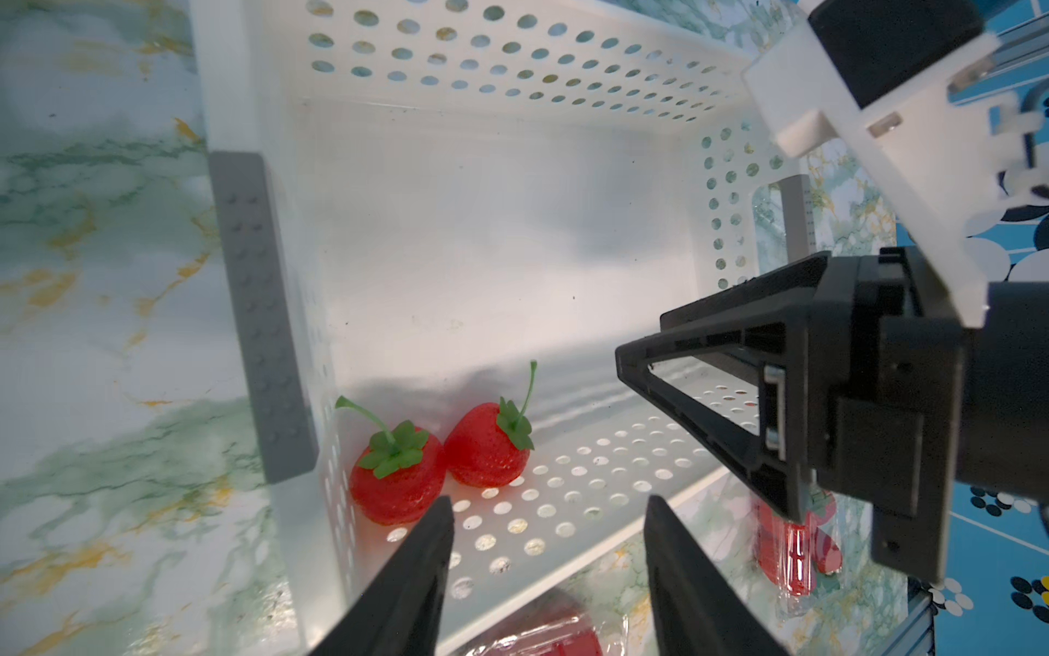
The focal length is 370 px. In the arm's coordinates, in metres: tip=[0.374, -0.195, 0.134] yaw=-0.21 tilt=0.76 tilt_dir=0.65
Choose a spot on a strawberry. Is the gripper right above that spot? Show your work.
Strawberry: at (489, 445)
Spot straight below the gripper: (432, 435)
Gap right in the picture ≈ 0.026 m
Gap up in the picture ≈ -0.006 m
Picture right, in the arm's axes = (cos(yaw), sin(yaw)) = (cos(-0.21), sin(-0.21)) = (0.978, -0.208)
Picture up, in the arm's axes = (-sin(yaw), cos(yaw)) = (0.208, 0.978)
Move = gap right × picture right + gap up × picture up = 0.026 × (0.978, -0.208) + (-0.006) × (0.208, 0.978) = (0.024, -0.011) m
Goal = tip + move = (0.374, -0.195) + (0.024, -0.011) = (0.398, -0.206) m
Length of the move = √(0.024² + (-0.011)²) = 0.026 m
Lined up (within 0.02 m)? 0.026 ≥ 0.02, so no
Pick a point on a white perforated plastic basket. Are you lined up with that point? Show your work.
White perforated plastic basket: at (519, 160)
Spot straight below the gripper: (432, 435)
Gap right in the picture ≈ 0.053 m
Gap up in the picture ≈ 0.148 m
Picture right, in the arm's axes = (cos(yaw), sin(yaw)) = (cos(-0.21), sin(-0.21)) = (0.978, -0.208)
Picture up, in the arm's axes = (-sin(yaw), cos(yaw)) = (0.208, 0.978)
Move = gap right × picture right + gap up × picture up = 0.053 × (0.978, -0.208) + 0.148 × (0.208, 0.978) = (0.083, 0.134) m
Goal = tip + move = (0.374, -0.195) + (0.083, 0.134) = (0.457, -0.061) m
Length of the move = √(0.083² + 0.134²) = 0.158 m
Lined up (within 0.02 m)? 0.158 ≥ 0.02, so no
